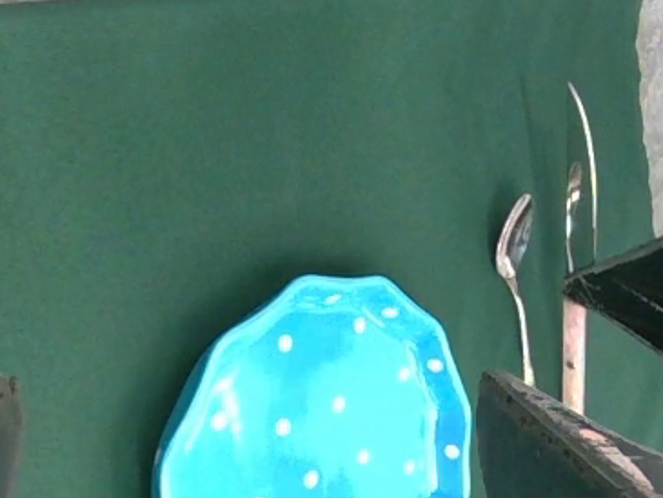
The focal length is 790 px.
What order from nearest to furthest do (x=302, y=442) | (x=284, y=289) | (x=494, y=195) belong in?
1. (x=284, y=289)
2. (x=302, y=442)
3. (x=494, y=195)

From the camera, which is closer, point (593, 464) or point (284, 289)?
point (593, 464)

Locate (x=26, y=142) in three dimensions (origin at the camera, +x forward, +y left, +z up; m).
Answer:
(0.272, 0.109, 0.038)

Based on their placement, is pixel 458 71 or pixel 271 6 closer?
pixel 271 6

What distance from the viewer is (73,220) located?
0.286 meters

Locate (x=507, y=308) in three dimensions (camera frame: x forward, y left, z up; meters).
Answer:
(0.489, -0.106, -0.037)

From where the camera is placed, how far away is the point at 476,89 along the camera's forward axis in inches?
18.11

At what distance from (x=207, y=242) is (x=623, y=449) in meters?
0.244

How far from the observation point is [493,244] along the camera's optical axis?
1.563 ft

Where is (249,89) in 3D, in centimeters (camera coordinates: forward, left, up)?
(34.3, 3.6, 6.9)

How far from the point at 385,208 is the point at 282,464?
140 mm

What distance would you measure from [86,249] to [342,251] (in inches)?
5.41

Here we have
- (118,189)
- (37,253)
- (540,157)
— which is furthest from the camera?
(540,157)

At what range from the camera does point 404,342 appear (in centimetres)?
40.7

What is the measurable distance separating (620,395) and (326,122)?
34.9cm

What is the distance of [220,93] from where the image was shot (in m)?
0.332

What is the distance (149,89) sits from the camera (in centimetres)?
30.8

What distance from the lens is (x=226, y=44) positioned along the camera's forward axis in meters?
0.333

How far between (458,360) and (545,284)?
9.9 centimetres

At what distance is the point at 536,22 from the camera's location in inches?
19.65

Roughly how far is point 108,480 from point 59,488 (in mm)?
21

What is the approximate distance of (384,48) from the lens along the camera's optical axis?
40.3 cm

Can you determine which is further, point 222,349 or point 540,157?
point 540,157
